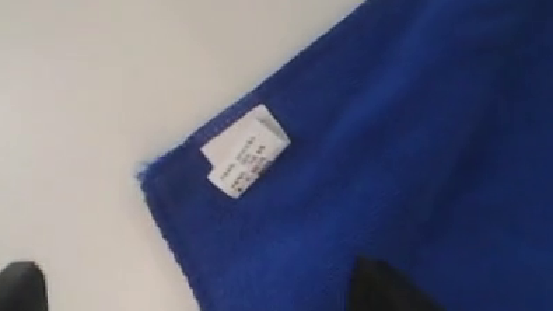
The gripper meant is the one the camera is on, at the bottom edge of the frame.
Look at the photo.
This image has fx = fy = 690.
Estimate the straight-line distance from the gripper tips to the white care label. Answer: 14.8cm from the fingertips.
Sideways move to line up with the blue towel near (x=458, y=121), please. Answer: 9.3cm to the right or so.
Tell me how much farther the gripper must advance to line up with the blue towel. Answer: Approximately 12.6cm.
